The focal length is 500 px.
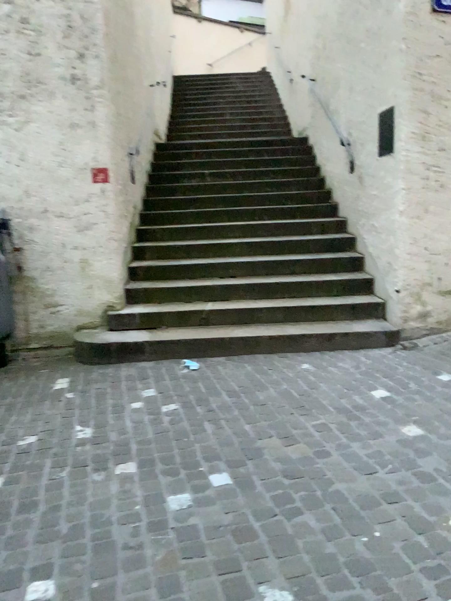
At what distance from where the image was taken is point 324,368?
12.0 ft

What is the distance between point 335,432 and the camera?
274 cm

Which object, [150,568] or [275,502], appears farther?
[275,502]

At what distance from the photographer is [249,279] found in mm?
4820

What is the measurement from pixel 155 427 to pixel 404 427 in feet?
4.62

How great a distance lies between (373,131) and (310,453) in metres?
3.16

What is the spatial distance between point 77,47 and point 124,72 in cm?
49

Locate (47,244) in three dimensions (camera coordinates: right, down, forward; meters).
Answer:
(-1.57, -0.44, 4.40)

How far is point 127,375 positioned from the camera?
12.2 feet

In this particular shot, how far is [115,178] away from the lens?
14.8 ft

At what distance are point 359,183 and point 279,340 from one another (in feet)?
6.26

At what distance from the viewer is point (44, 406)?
330 centimetres

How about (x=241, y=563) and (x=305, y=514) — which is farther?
(x=305, y=514)

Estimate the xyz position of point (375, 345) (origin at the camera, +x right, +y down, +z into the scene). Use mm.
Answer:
(1225, 415, 4023)

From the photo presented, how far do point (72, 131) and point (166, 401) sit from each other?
254 cm

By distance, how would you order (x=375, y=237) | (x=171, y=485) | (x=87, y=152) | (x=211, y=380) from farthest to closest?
1. (x=375, y=237)
2. (x=87, y=152)
3. (x=211, y=380)
4. (x=171, y=485)

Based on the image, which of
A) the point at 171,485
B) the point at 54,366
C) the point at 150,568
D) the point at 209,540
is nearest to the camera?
the point at 150,568

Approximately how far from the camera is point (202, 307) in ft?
14.7

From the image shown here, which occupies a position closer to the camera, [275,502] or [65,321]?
[275,502]

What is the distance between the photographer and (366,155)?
4.72m

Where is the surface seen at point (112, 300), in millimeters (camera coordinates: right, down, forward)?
(-1001, 59, 4449)

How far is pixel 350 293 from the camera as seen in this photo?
15.2 ft

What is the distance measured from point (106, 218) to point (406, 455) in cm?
312
